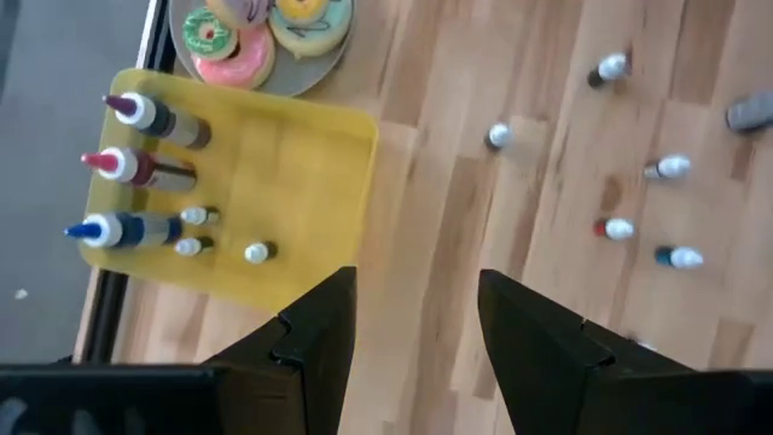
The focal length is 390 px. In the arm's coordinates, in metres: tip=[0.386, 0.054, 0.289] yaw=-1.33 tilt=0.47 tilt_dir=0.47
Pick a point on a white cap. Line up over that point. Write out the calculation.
White cap: at (685, 257)
Spot straight below the gripper: (434, 269)
Offset right in the picture: about 0.210 m
Offset up in the picture: about 0.009 m
Picture right, in the arm's axes = (cos(yaw), sin(yaw)) = (cos(-1.33), sin(-1.33)) = (0.238, -0.971)
Picture up, in the arm's axes = (-sin(yaw), cos(yaw)) = (0.971, 0.238)
Move = offset right * picture right + offset up * picture up = 0.210 * (0.238, -0.971) + 0.009 * (0.971, 0.238) = (0.059, -0.202) m
Target = tip + move = (0.386, 0.054) + (0.059, -0.202) = (0.445, -0.148) m
Distance to move = sqrt(0.059^2 + (-0.202)^2) = 0.210 m
Already lined up (within 0.02 m)? 0.210 >= 0.02, so no
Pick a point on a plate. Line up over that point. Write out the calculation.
Plate: at (296, 74)
Spot straight below the gripper: (434, 269)
Offset right in the picture: about -0.136 m
Offset up in the picture: about 0.199 m
Picture right, in the arm's axes = (cos(yaw), sin(yaw)) = (cos(-1.33), sin(-1.33)) = (0.238, -0.971)
Picture up, in the arm's axes = (-sin(yaw), cos(yaw)) = (0.971, 0.238)
Move = offset right * picture right + offset up * picture up = -0.136 * (0.238, -0.971) + 0.199 * (0.971, 0.238) = (0.161, 0.179) m
Target = tip + move = (0.386, 0.054) + (0.161, 0.179) = (0.547, 0.233) m
Distance to move = sqrt(0.161^2 + 0.179^2) = 0.241 m
Already lined up (within 0.02 m)? 0.241 >= 0.02, so no
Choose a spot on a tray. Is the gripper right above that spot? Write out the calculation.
Tray: at (283, 163)
Spot straight below the gripper: (434, 269)
Offset right in the picture: about -0.154 m
Offset up in the picture: about 0.110 m
Picture right, in the arm's axes = (cos(yaw), sin(yaw)) = (cos(-1.33), sin(-1.33)) = (0.238, -0.971)
Picture up, in the arm's axes = (-sin(yaw), cos(yaw)) = (0.971, 0.238)
Move = offset right * picture right + offset up * picture up = -0.154 * (0.238, -0.971) + 0.110 * (0.971, 0.238) = (0.070, 0.176) m
Target = tip + move = (0.386, 0.054) + (0.070, 0.176) = (0.456, 0.230) m
Distance to move = sqrt(0.070^2 + 0.176^2) = 0.189 m
Lined up (within 0.02 m)? 0.189 >= 0.02, so no
